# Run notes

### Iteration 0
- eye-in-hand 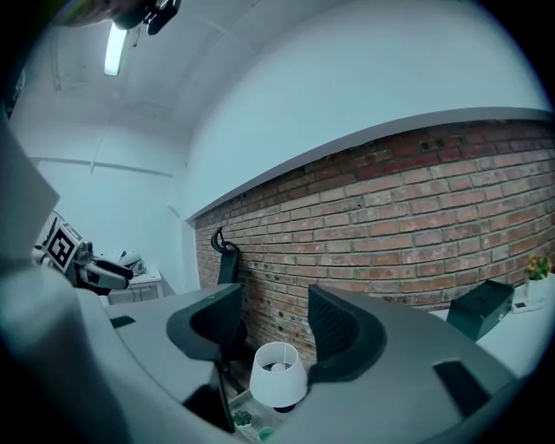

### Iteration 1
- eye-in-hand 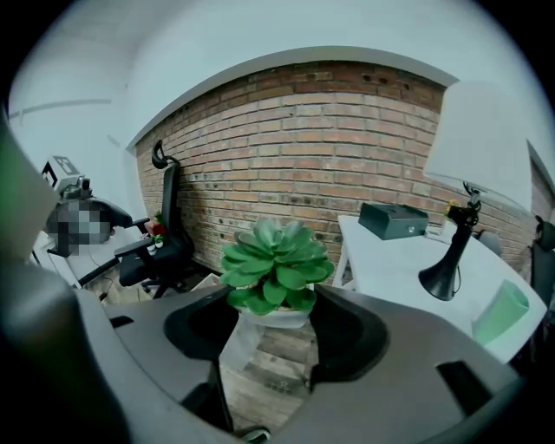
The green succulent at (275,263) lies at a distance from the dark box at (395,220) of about 16.6 in.
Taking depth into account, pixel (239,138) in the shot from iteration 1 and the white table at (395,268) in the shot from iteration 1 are 32.2 in apart.
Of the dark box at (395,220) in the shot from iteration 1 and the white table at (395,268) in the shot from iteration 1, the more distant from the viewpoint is the dark box.
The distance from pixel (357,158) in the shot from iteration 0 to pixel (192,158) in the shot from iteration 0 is 83.5 in.
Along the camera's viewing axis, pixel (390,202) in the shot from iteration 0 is 16.4 in out.
